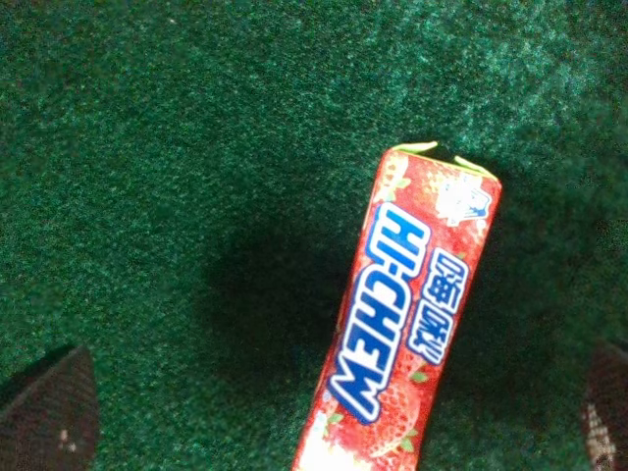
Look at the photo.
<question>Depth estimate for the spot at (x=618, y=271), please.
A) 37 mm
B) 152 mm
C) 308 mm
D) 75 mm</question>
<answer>B) 152 mm</answer>
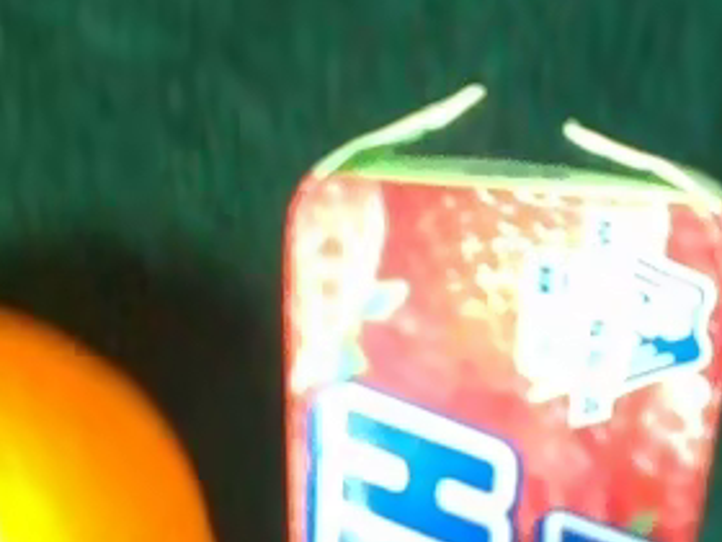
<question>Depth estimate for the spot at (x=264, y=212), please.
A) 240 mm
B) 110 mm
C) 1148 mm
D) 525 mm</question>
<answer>A) 240 mm</answer>
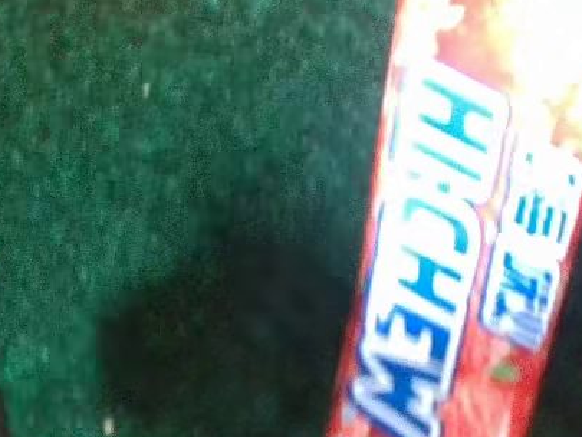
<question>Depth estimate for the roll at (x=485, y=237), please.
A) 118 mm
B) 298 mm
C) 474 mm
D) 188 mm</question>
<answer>A) 118 mm</answer>
